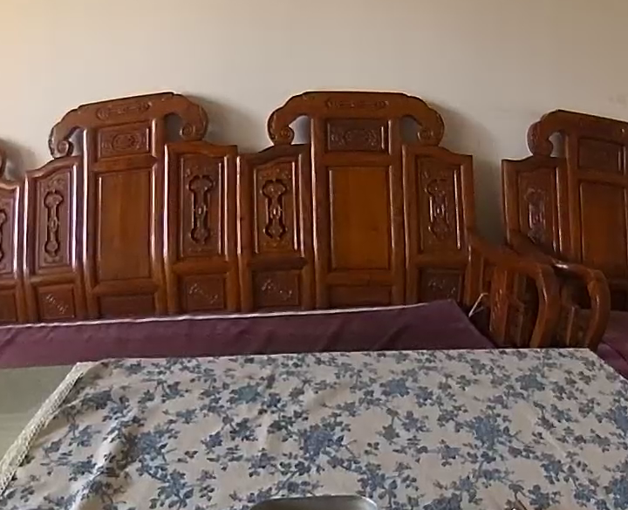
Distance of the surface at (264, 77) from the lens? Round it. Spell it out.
five feet
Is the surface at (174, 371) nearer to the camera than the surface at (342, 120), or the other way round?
the surface at (174, 371)
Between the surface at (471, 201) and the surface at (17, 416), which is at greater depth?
the surface at (471, 201)
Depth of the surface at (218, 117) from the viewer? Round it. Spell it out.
five feet
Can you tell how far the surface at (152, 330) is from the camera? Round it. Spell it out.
five feet
